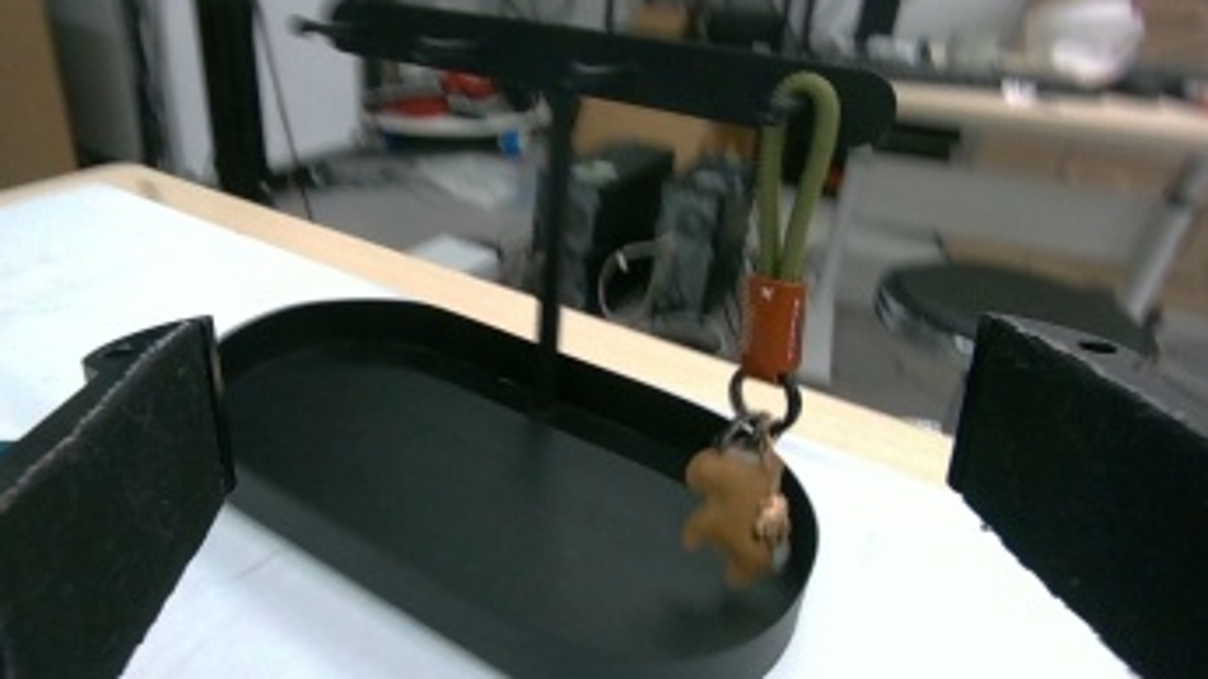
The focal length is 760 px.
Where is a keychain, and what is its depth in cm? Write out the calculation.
Pixel: (737, 523)
Opposite edges: (729, 582), (788, 78)
Size in the image = sqrt((788 - 729)**2 + (582 - 78)**2) = 507 px
True size ~ 18.9 cm
Distance from the camera = focal length * true size / size in the image = 760 * 18.9 / 507 = 28.3 cm
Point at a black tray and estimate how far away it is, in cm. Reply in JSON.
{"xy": [495, 498], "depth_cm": 33.5}
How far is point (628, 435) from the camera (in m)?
0.379
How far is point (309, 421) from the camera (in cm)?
37.7
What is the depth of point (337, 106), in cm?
257.9
